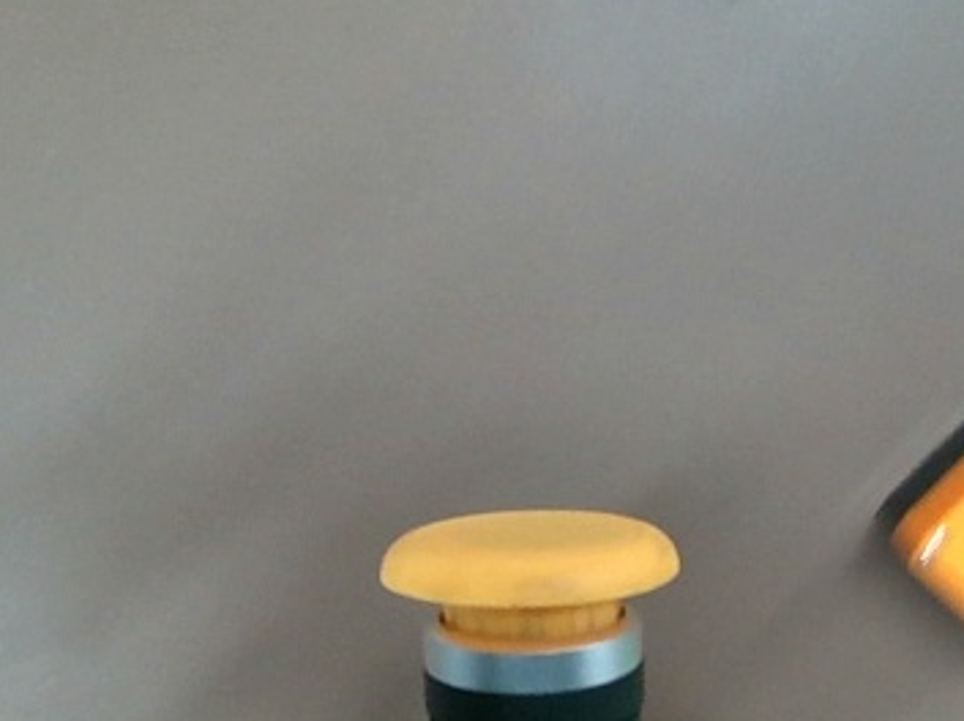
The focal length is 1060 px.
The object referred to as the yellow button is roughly 40 mm long.
